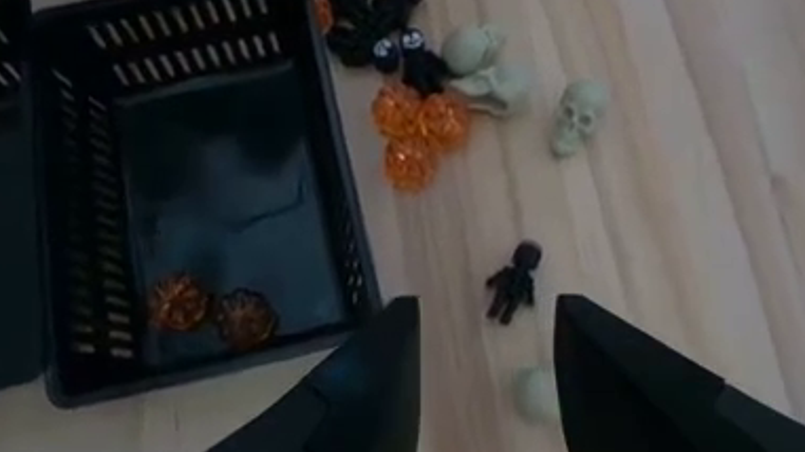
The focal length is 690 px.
Input: Should the gripper translate right or left in the image frame to decrease separation from the skull located at (582, 110)?
Output: right
Input: Along the image's horizontal axis, which side of the cream ball located at (533, 393) do the jaws fall on?
Output: left
Input: in the photo, does the skull located at (582, 110) have to go down or up to get to the cream ball located at (533, 393)?
Output: down
